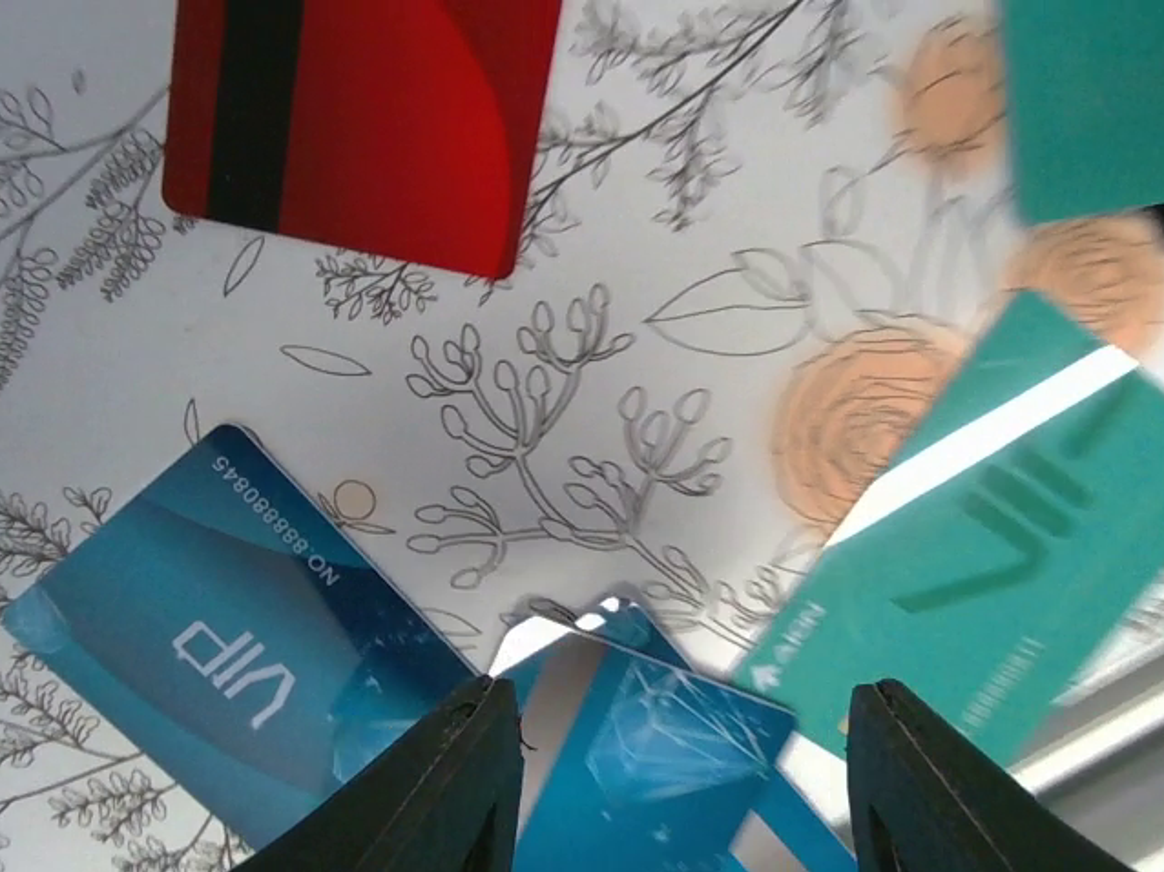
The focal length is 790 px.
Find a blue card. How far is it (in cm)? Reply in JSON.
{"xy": [221, 624], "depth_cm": 13.2}
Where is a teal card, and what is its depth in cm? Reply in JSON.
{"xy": [1059, 475], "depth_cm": 13.5}
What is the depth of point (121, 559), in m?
0.13
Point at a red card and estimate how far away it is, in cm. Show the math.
Pixel: (354, 104)
Edges: (171, 108), (535, 139)
Size in the image = √((535 − 171)² + (139 − 108)²) = 365 px
Real size ≈ 5.4 cm
Distance from the camera = focal length × real size ÷ size in the image = 790 × 5.4 ÷ 365 = 11.7 cm
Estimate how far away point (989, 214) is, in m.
0.12
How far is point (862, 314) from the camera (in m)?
0.13
